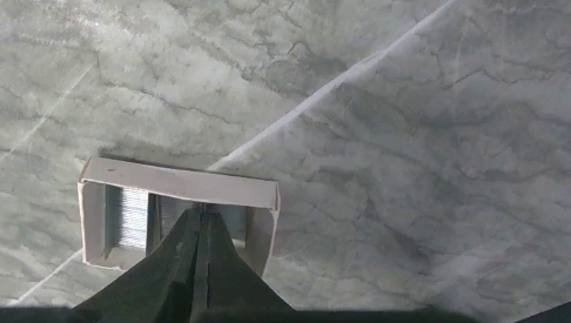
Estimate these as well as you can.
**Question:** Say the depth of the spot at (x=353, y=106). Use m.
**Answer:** Roughly 0.132 m.

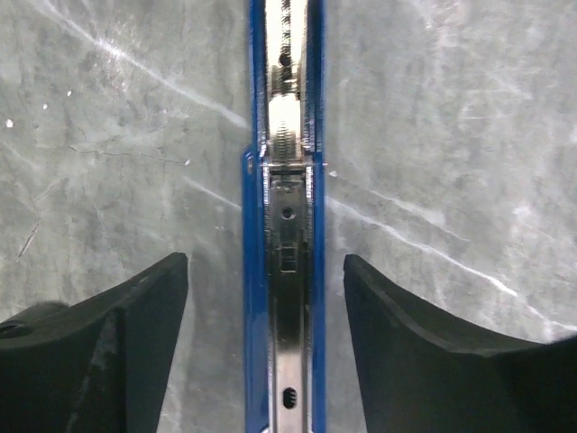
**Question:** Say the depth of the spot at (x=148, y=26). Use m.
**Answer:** Roughly 0.141 m.

